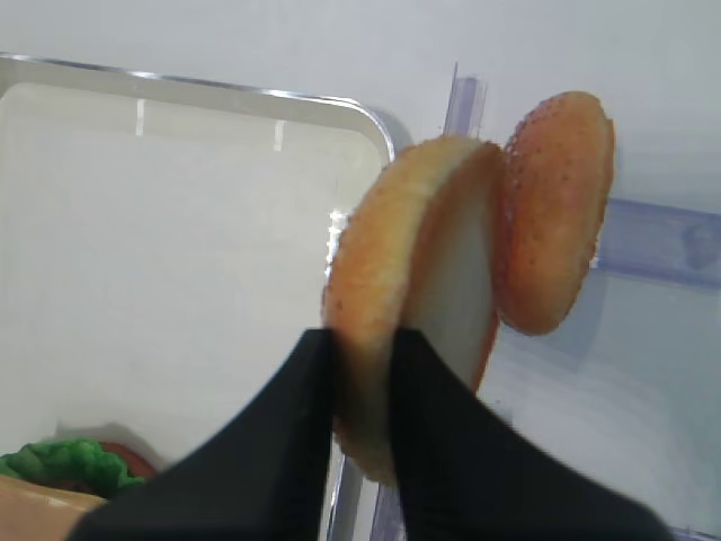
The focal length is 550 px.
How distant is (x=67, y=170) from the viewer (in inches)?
12.60

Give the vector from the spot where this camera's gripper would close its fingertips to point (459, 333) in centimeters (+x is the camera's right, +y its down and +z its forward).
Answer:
(2.6, -0.4, 2.6)

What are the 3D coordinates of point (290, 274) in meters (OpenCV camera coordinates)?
(-0.040, 0.012, 0.295)

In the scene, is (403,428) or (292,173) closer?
(403,428)

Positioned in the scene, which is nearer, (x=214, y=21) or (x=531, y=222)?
(x=531, y=222)

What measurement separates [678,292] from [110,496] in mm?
304

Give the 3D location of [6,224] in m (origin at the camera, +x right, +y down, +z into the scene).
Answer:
(-0.212, -0.017, 0.329)

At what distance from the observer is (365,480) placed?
29.0 cm

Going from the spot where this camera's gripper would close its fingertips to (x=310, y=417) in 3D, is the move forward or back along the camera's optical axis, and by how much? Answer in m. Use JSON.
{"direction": "back", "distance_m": 0.039}

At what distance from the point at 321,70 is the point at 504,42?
0.305ft

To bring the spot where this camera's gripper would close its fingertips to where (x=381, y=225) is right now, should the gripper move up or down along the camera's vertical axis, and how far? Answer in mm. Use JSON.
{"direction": "up", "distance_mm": 31}

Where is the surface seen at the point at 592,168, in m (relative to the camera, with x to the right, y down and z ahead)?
(0.072, -0.027, 0.175)

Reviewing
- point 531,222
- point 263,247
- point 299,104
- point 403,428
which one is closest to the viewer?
point 403,428

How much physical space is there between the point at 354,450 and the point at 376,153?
19.0 cm

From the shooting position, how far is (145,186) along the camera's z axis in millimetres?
310

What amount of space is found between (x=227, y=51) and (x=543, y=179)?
0.651ft

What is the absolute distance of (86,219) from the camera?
1.046 ft

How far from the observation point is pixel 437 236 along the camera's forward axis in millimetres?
122

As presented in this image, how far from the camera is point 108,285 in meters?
0.318

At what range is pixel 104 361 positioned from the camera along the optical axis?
0.320 metres

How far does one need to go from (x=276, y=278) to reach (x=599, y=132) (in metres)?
0.179

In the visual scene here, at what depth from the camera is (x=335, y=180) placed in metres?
0.288

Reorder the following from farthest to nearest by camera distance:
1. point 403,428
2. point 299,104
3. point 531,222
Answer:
point 299,104, point 531,222, point 403,428

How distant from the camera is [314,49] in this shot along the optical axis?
29.0cm

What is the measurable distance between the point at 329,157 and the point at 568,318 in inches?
5.66

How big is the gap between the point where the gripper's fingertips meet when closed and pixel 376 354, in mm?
15

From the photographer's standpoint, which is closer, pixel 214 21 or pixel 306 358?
pixel 306 358
